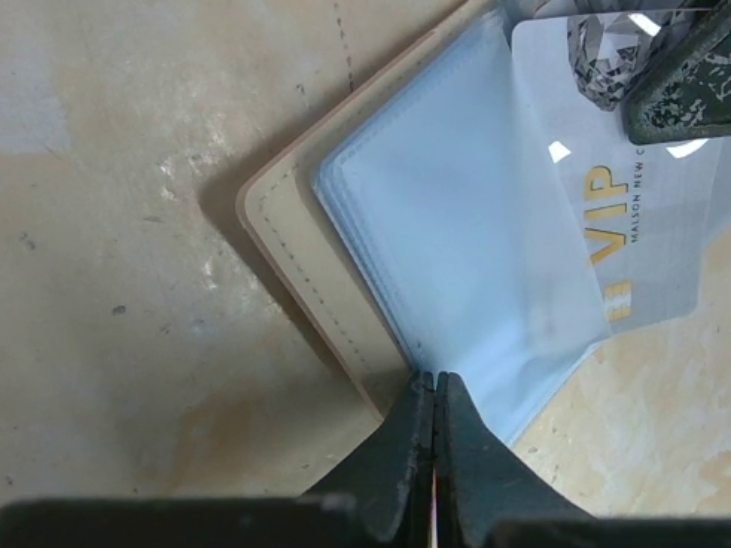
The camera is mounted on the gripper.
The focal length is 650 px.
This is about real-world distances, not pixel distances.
### How far are the spot at 410,390 and the spot at 620,450 from each other? Reply in plain English.
Straight-line distance, the spot at 410,390 to the spot at 620,450: 11.6 cm.

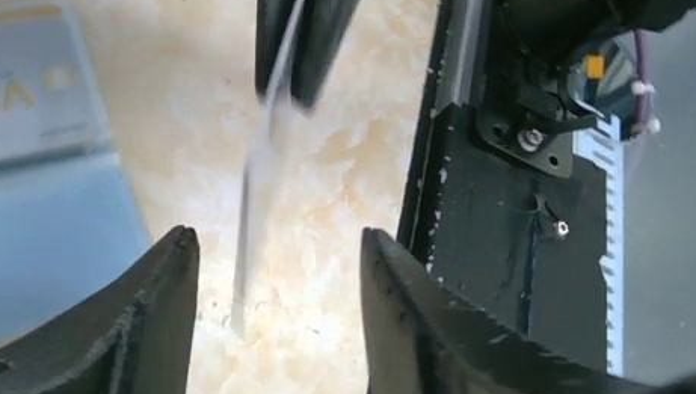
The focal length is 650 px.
### How far are the spot at 207,381 and the spot at 578,17 from each other? Reply in plain English.
Straight-line distance, the spot at 207,381 to the spot at 578,17: 27.9 cm.

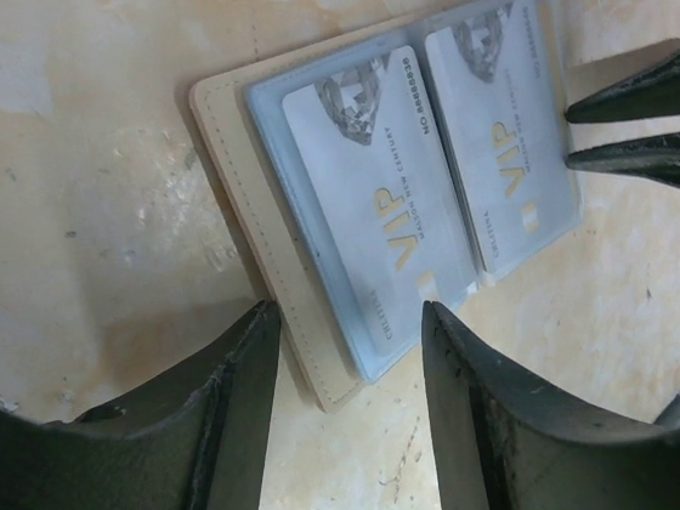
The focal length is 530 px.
### How far are the spot at 245,498 and the spot at 566,329 from each other? Reply in plain English.
Straight-line distance, the spot at 245,498 to the spot at 566,329: 20.0 cm.

